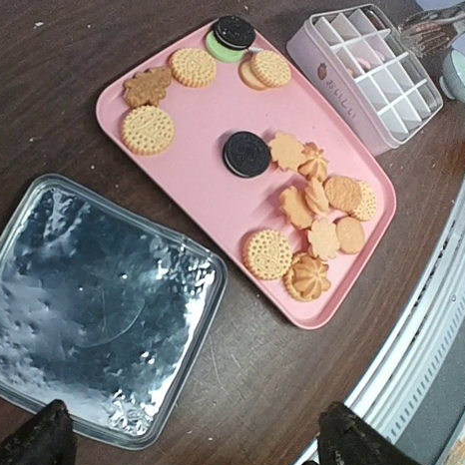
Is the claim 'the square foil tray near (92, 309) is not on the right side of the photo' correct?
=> yes
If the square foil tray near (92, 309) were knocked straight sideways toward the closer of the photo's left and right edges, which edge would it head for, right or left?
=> left
